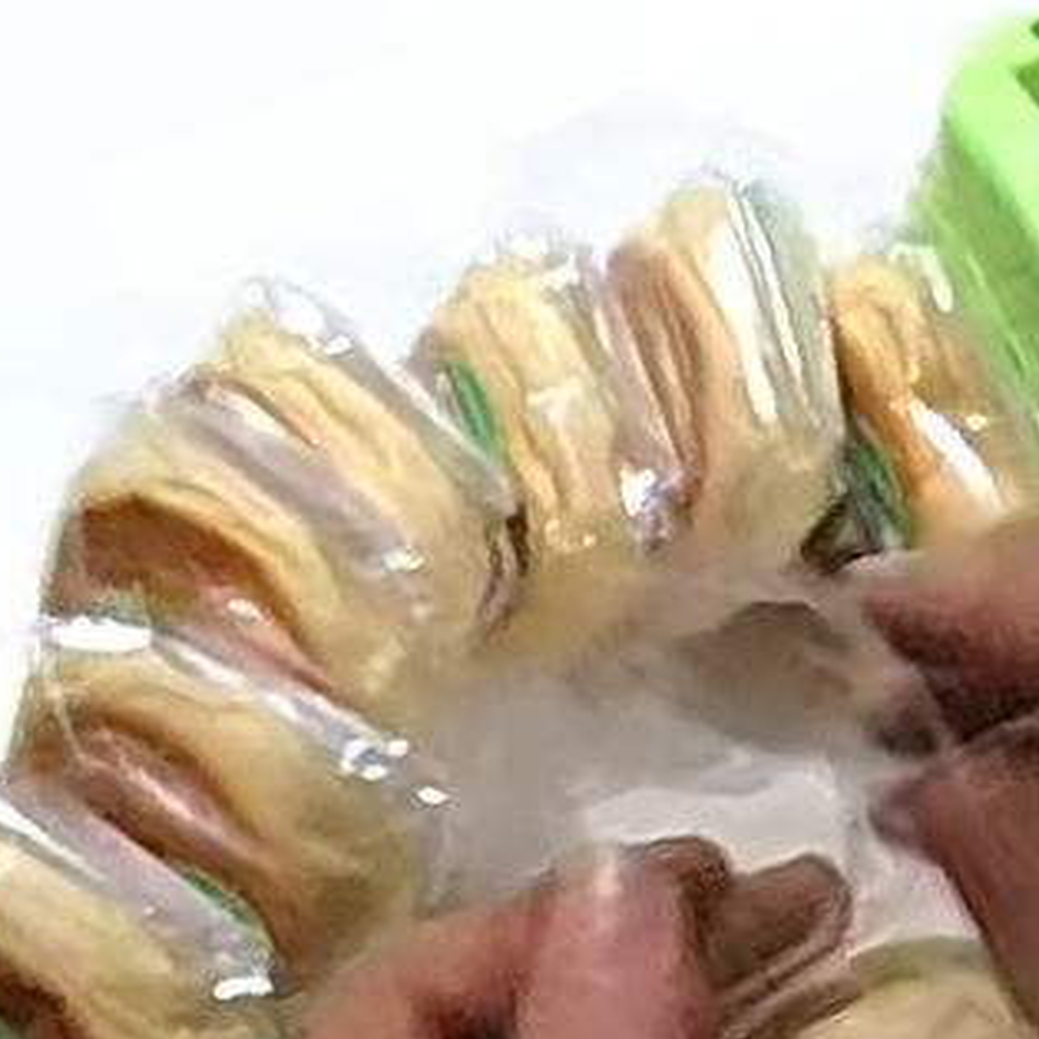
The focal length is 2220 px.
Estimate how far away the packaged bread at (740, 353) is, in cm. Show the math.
Endpoints: (687, 186), (788, 568)
Real span ≈ 8.5 cm
Span in pixels = √((788 - 687)² + (568 - 186)²) = 395 px
Depth = focal length × real span / span in pixels = 2220 × 8.5 / 395 = 47.8 cm
